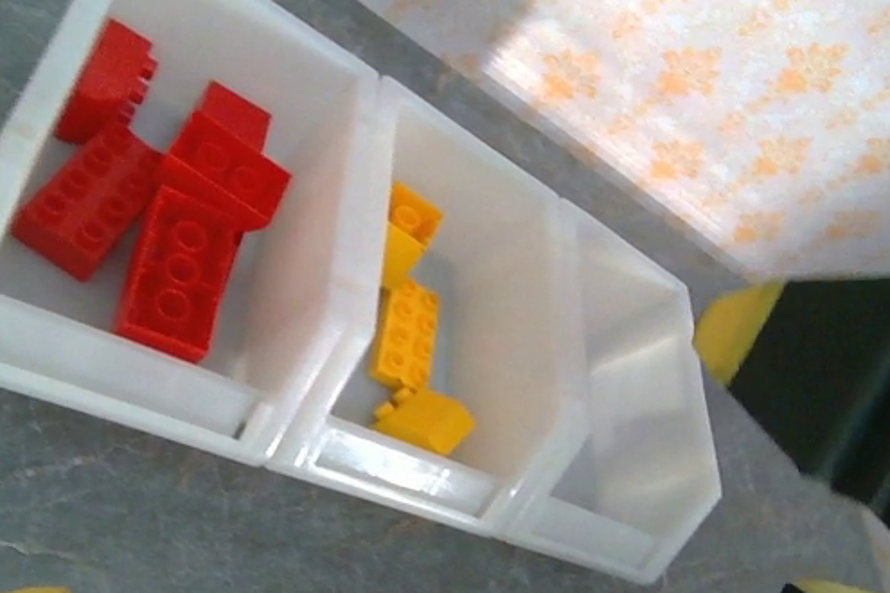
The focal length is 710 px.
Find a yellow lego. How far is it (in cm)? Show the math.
Position in the image: (432, 421)
Edges: (385, 403), (467, 434)
Apparent size = √((467 - 385)² + (434 - 403)²) = 88 px
Real size ≈ 4.2 cm
Distance = focal length × real size / apparent size = 710 × 4.2 / 88 = 33.9 cm
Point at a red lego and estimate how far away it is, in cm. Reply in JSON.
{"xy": [76, 218], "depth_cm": 26.6}
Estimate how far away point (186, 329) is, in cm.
25.5
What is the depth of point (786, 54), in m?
0.55
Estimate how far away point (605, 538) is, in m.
0.36
